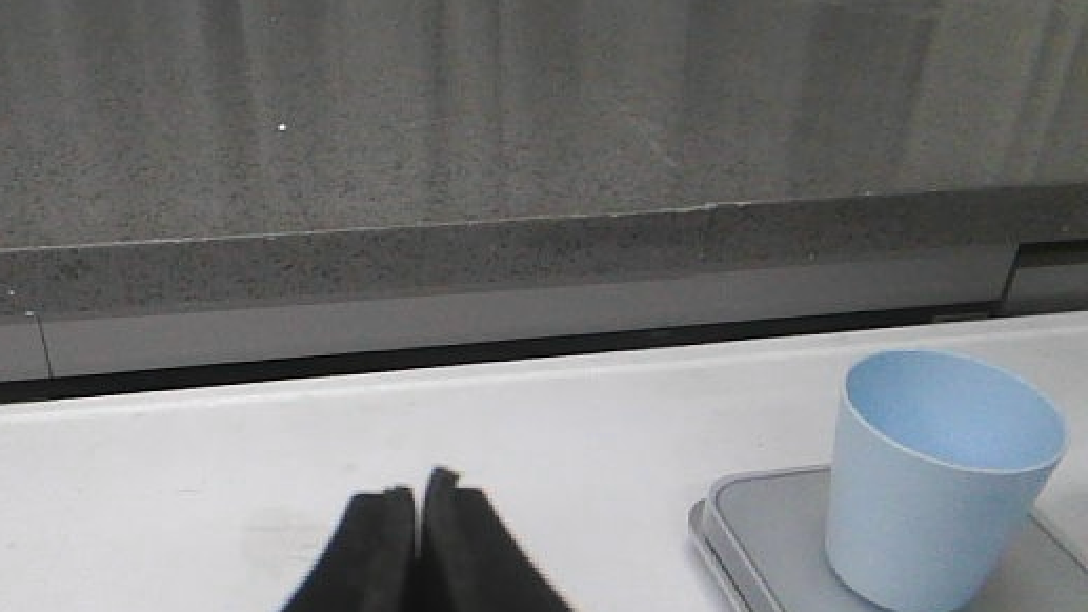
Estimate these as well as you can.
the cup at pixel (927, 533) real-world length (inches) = 4.0
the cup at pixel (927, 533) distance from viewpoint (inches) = 14.8
